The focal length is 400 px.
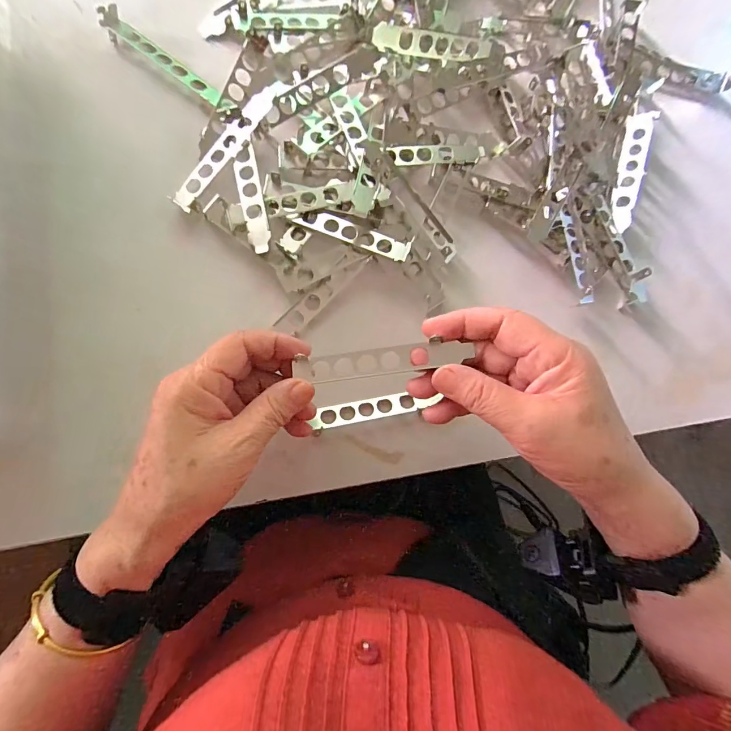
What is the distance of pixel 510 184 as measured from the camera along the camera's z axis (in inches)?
14.54

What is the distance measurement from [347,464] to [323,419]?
0.137 ft

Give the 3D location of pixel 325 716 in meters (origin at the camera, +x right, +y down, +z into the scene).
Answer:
(-0.019, 0.165, 0.189)

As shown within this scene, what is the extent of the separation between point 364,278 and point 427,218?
75mm

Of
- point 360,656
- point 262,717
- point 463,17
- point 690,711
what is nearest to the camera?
point 262,717

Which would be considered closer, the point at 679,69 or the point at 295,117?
the point at 295,117

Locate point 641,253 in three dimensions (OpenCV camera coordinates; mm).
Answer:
(264, -107, 383)

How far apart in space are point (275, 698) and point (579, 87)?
511 mm

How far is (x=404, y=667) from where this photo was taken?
0.209m

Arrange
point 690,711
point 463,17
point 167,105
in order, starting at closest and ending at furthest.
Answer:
point 690,711 → point 167,105 → point 463,17

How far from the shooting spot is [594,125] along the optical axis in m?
0.367

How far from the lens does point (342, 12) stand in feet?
1.159

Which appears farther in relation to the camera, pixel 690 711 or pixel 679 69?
pixel 679 69

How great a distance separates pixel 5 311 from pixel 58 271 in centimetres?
4.7

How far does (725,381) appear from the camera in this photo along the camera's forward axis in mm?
368

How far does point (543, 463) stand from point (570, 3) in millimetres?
451

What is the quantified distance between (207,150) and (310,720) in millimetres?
378

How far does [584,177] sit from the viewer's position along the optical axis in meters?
0.372

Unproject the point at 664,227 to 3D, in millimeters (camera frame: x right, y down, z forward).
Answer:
(286, -132, 384)

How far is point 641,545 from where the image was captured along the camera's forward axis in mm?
238

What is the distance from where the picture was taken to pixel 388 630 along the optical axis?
9.11 inches

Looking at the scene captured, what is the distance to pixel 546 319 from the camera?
1.190ft
